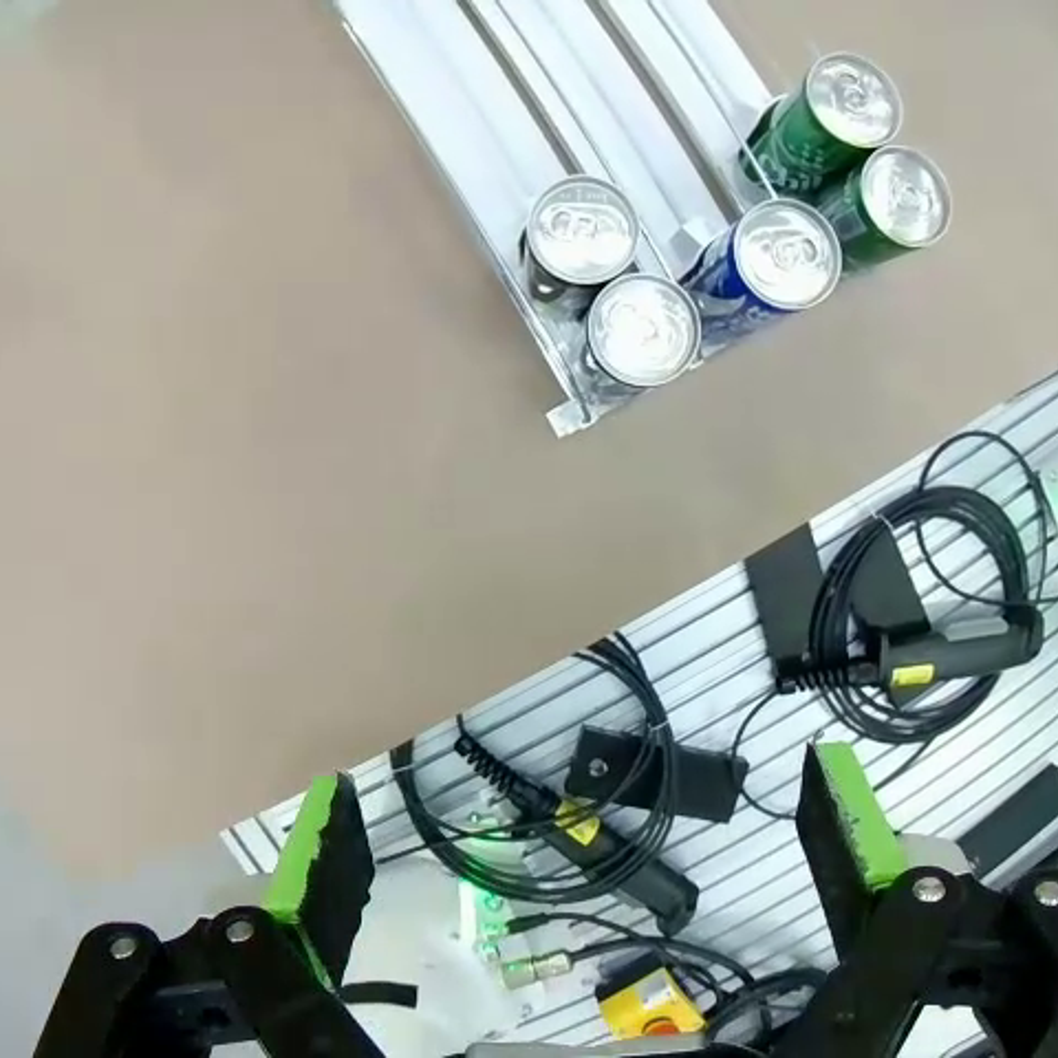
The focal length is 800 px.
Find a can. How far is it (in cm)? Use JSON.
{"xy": [829, 122], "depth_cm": 32.1}
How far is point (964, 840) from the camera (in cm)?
68.2
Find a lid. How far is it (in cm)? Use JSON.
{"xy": [644, 320], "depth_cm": 34.8}
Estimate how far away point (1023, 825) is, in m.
0.672
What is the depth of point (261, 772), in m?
0.504
